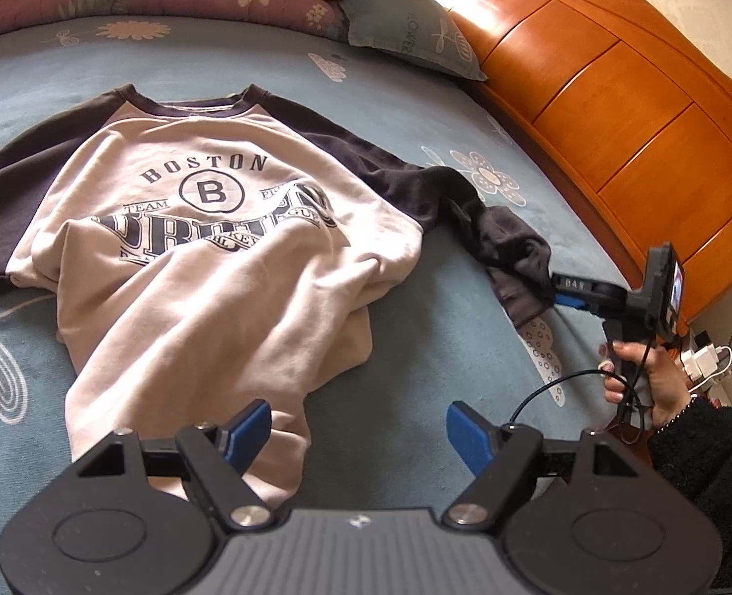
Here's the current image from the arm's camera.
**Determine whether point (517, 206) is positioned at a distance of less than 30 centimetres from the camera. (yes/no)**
No

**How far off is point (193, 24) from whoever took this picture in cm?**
54.6

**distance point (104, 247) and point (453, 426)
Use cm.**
21.9

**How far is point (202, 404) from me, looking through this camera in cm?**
16.3

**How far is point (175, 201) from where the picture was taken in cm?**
28.1

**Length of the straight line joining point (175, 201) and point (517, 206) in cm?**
53.8

